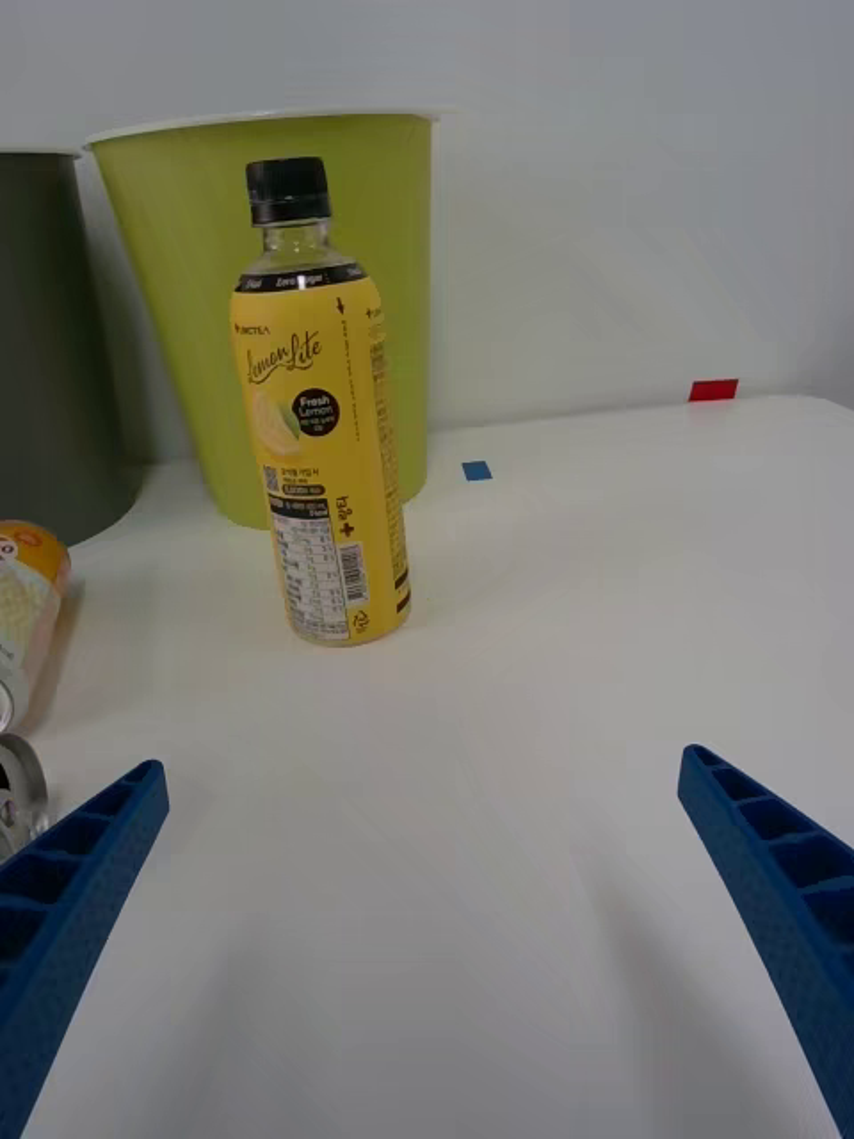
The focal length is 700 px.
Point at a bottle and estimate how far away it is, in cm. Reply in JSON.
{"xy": [310, 342], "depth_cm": 26.6}
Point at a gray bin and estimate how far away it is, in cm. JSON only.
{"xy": [61, 449], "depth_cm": 43.6}
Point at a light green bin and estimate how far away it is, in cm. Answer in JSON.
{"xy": [182, 210], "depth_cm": 35.9}
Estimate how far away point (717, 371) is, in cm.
62.4
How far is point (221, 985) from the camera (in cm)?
19.8
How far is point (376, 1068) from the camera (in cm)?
17.7
